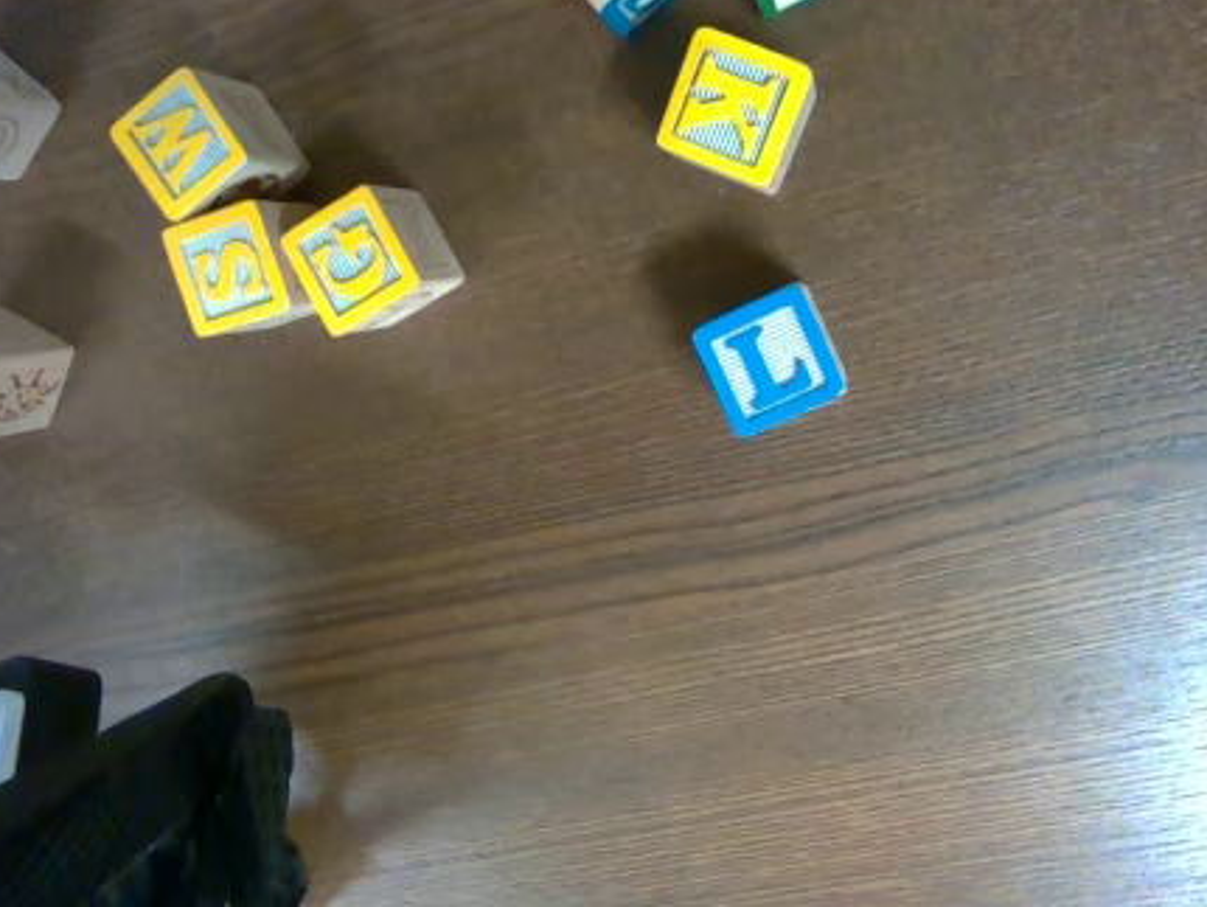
Quick one: the wooden block at column 209, row 150 narrower than 0.7 in? Yes or no? No.
Toward the wood block at column 371, row 259, how far does the wooden block at column 209, row 150 need to go in each camera direction: left/right, up/down, forward/back? Right by 1.7 in; down by 1.2 in; back by 0.1 in.
